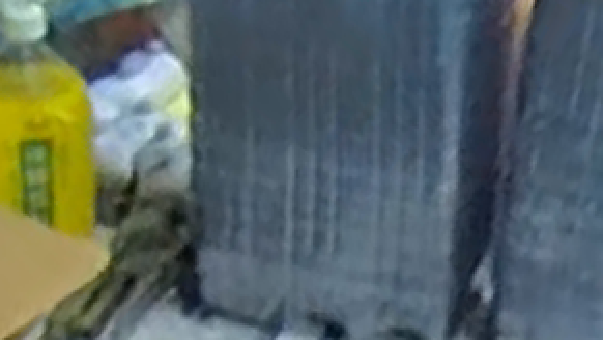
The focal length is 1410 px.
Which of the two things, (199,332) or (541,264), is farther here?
(199,332)

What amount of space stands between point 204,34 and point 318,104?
0.092m

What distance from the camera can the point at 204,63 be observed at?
947mm

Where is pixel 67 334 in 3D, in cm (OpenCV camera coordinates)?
(-16.6, 11.7, 101.7)

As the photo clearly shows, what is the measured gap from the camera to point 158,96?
1310mm

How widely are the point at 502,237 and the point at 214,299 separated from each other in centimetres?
24.4

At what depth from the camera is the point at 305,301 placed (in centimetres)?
101.9

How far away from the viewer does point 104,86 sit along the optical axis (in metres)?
1.355

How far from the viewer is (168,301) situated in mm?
1060

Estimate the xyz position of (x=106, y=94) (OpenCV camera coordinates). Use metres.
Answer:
(-0.181, -0.071, 1.319)

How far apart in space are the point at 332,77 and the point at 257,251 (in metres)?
0.162

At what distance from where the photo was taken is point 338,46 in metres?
0.911

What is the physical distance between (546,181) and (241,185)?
217 mm

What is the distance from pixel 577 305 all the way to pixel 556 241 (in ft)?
0.153

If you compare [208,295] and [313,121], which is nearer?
[313,121]

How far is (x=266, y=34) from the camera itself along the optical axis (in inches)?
36.33

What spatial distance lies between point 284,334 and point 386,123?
0.653ft

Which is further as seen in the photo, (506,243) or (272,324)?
(272,324)

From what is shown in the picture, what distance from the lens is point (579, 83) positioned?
854mm

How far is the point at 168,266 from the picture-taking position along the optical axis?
3.510ft

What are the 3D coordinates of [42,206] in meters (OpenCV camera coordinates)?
(-0.190, 0.026, 1.043)
